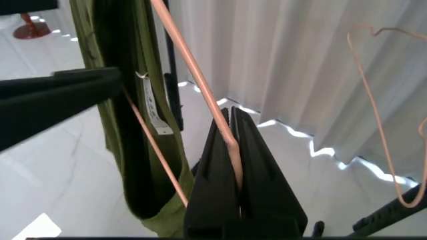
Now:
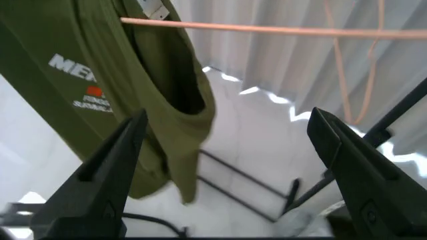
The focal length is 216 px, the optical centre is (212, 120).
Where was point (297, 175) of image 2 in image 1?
[319, 217]
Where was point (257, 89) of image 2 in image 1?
[275, 122]
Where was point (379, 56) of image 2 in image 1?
[405, 97]
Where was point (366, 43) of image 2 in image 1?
[390, 83]
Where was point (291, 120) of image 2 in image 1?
[312, 155]
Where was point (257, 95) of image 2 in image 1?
[275, 128]
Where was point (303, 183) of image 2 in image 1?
[325, 227]
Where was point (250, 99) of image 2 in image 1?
[268, 132]
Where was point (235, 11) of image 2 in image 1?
[255, 49]
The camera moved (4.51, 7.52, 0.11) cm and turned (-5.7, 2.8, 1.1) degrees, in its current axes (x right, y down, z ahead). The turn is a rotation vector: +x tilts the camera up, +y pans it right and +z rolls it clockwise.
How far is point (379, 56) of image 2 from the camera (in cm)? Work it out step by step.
Match in image 1: (405, 97)
Lens distortion: small
With the camera's turn undone = (405, 97) rotated by (5.7, -2.8, -1.1) degrees = (389, 73)
Parallax in y = 73 - 56 = 17 px
Pixels from centre = 73 - 120 = -47 px
Depth = (focal length · move down - pixels from centre · move ahead) / parallax = (216 · 7.52 - (-47) · 0.11) / 17 = (1624.32 - (-5.17)) / 17 = 1629.49 / 17 = 95.9 cm
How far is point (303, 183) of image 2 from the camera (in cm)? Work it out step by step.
Match in image 1: (325, 227)
Lens distortion: small
With the camera's turn undone = (325, 227) rotated by (5.7, -2.8, -1.1) degrees = (309, 197)
Parallax in y = 197 - 183 = 14 px
Pixels from centre = 197 - 120 = 77 px
Depth = (focal length · move down - pixels from centre · move ahead) / parallax = (216 · 7.52 - 77 · 0.11) / 14 = (1624.32 - 8.47) / 14 = 1615.85 / 14 = 115.4 cm
